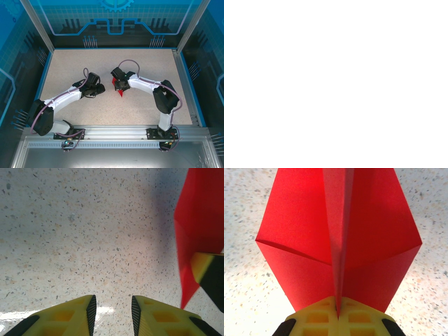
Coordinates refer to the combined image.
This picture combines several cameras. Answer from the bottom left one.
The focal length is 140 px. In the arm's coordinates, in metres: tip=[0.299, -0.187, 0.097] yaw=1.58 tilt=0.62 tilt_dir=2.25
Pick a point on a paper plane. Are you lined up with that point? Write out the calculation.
Paper plane: at (196, 224)
Where the gripper would land if lowered straight down: (80, 273)
Error right in the picture ≈ 0.121 m
Error up in the picture ≈ 0.060 m
Picture right, in the arm's axes = (cos(yaw), sin(yaw)) = (cos(1.58), sin(1.58)) = (-0.009, 1.000)
Picture up, in the arm's axes = (-sin(yaw), cos(yaw)) = (-1.000, -0.009)
Move = error right × picture right + error up × picture up = 0.121 × (-0.009, 1.000) + 0.060 × (-1.000, -0.009) = (-0.061, 0.120) m
Target = tip + move = (0.299, -0.187) + (-0.061, 0.120) = (0.238, -0.067) m
Distance to move = √((-0.061)² + 0.120²) = 0.135 m
Lined up (within 0.02 m)? 0.135 ≥ 0.02, so no
